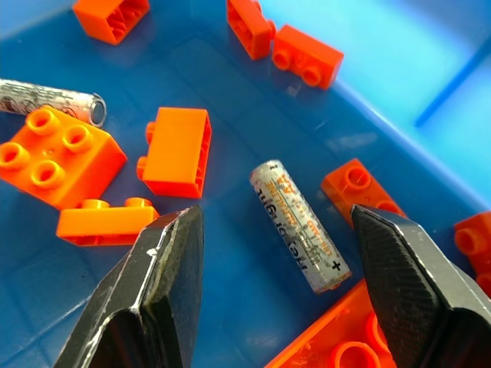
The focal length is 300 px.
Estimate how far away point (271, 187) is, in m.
0.112
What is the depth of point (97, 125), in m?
0.133
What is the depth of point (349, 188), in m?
0.116
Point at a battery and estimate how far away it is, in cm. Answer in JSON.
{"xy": [301, 226], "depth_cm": 10.7}
